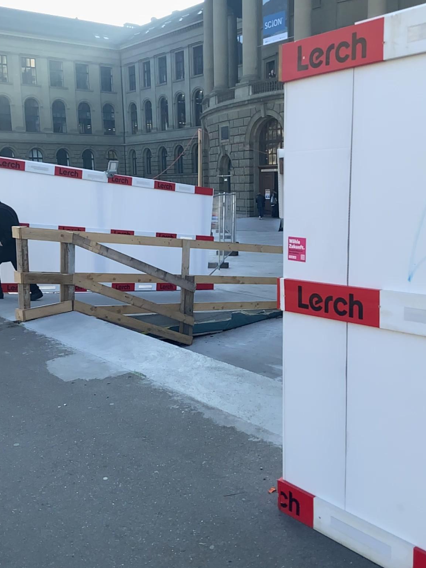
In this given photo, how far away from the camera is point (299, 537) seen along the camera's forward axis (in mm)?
2580

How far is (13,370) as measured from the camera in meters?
4.86

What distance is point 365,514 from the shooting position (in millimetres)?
2427

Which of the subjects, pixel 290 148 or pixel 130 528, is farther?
pixel 130 528

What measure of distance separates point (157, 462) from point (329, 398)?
122cm

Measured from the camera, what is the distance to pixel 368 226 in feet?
7.44

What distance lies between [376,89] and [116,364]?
3.40m

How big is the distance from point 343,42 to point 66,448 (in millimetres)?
2645

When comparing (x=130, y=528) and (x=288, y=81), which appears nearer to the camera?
(x=288, y=81)

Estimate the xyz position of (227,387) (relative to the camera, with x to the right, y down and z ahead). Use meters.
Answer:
(0.11, 0.77, 4.40)

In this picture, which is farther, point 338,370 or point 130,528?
point 130,528

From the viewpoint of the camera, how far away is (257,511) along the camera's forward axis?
2.78 m

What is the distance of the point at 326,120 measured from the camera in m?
2.36

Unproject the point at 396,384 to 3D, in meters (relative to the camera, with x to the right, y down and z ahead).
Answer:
(0.70, 0.38, 2.23)

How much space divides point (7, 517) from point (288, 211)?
1.94 meters

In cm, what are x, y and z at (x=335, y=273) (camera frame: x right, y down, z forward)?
(50, -4, 242)

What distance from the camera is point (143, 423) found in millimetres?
3813

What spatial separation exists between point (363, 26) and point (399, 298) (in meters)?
1.01

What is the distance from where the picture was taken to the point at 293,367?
267 cm

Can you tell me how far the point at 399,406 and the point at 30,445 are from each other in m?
2.28

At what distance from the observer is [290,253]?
259cm
